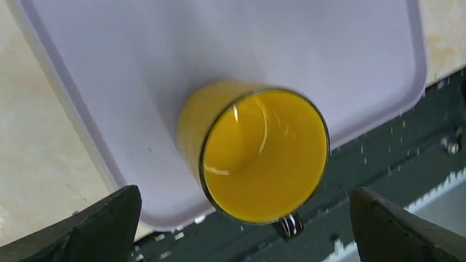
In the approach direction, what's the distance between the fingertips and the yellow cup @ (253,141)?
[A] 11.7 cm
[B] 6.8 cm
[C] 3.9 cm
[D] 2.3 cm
A
